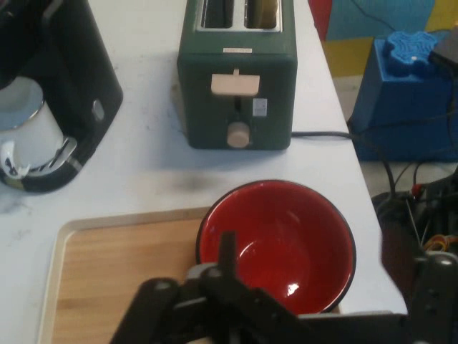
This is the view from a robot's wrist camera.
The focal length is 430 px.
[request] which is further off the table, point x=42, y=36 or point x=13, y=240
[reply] point x=42, y=36
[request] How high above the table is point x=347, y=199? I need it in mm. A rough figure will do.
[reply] 0 mm
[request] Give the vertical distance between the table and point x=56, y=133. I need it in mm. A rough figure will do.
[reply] 45 mm
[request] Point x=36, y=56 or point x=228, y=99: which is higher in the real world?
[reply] point x=36, y=56
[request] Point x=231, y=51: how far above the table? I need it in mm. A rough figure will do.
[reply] 158 mm
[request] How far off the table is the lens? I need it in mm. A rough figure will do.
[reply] 449 mm
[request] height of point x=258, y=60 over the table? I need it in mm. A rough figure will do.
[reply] 154 mm
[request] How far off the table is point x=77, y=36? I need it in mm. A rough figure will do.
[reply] 134 mm
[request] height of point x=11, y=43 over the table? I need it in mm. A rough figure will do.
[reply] 181 mm
